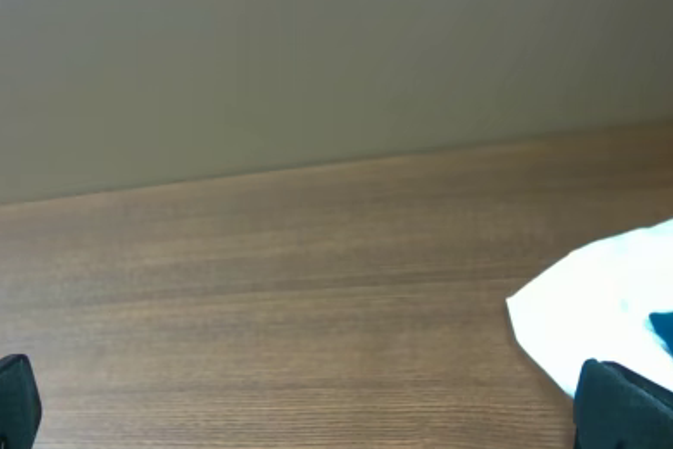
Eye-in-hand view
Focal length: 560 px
Between the white garment at 601,309 and the image centre, which has the larger pixel x-coordinate, the centre or the object?
the object
Could the gripper sweep through the whole right half of the photo and hit the part of the white garment at 601,309?
yes
